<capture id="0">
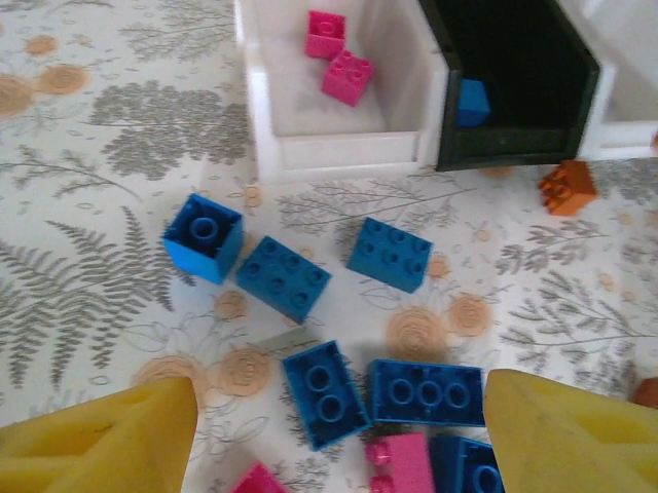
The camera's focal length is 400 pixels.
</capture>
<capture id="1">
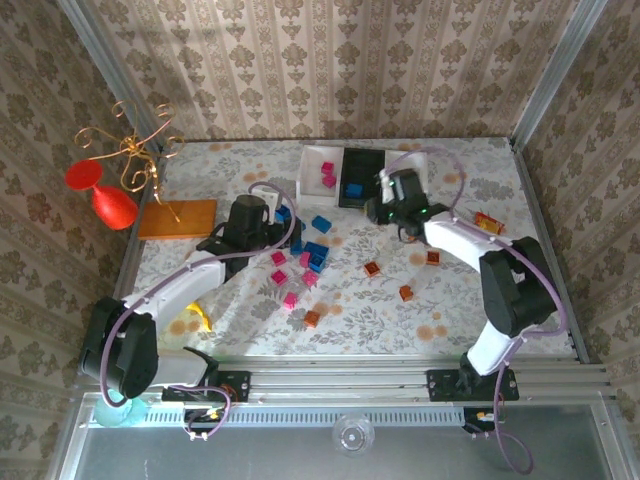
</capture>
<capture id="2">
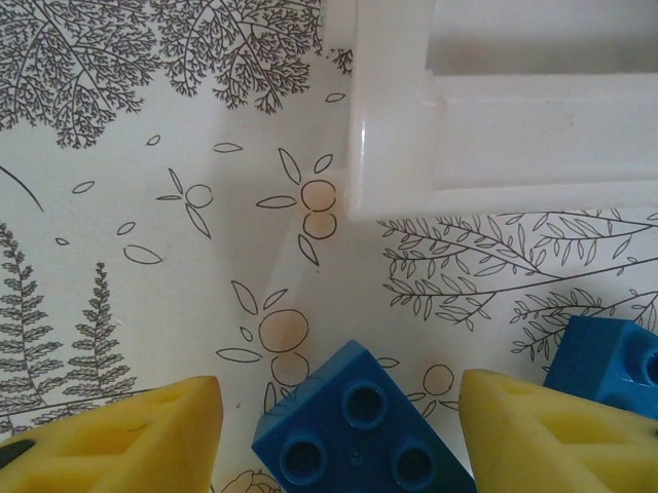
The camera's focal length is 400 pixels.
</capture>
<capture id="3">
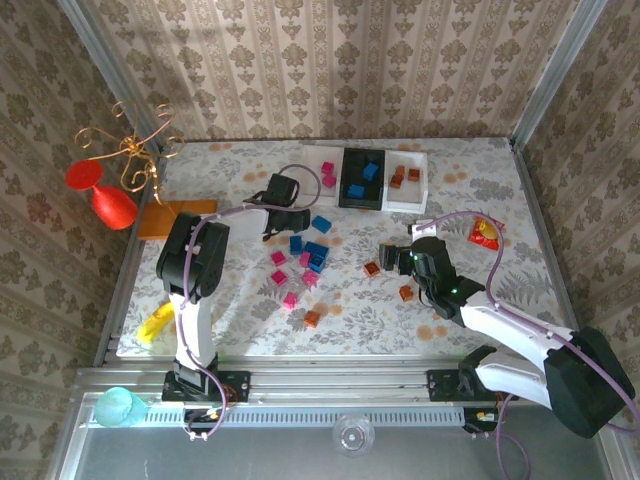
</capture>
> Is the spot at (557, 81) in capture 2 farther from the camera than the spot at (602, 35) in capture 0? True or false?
false
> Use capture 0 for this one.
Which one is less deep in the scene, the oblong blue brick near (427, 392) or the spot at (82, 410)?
the spot at (82, 410)
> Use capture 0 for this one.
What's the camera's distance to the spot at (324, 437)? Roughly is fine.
201 millimetres
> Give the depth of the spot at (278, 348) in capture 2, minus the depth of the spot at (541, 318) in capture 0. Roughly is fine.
-170 millimetres
